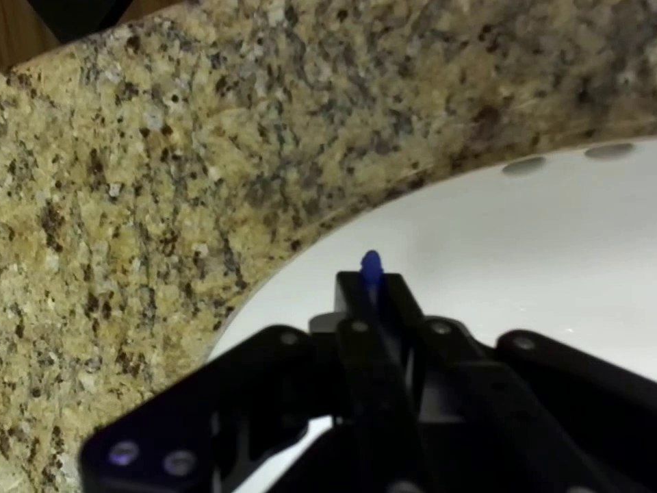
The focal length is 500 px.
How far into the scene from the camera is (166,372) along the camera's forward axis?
248mm

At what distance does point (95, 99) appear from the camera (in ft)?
0.79

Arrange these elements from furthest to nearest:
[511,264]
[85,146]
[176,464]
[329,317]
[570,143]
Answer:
[85,146] → [511,264] → [570,143] → [329,317] → [176,464]

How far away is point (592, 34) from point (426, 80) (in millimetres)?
54

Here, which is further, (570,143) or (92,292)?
(92,292)

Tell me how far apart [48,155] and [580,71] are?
9.62 inches

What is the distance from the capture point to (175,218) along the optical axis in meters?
0.23

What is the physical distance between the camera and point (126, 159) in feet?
0.79

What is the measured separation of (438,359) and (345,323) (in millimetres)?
25

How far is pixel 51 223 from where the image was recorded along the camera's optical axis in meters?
0.26

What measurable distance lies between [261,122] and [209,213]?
0.05 meters

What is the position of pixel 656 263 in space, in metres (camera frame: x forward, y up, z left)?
(0.194, -0.006, -0.119)

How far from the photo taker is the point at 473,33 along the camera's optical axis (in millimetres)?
187

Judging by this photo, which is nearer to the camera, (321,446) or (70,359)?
(321,446)

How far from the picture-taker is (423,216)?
0.21m

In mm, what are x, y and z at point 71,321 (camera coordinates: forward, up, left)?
(263, -41, 140)

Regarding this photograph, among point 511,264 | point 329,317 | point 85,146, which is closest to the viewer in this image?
point 329,317

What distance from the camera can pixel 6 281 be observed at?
0.898ft

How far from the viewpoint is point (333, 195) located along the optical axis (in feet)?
0.69

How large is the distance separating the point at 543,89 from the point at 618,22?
29 millimetres

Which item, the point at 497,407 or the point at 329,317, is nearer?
the point at 497,407

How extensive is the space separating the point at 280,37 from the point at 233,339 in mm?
137

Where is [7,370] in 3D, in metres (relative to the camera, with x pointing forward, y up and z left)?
(0.283, -0.073, 0.190)
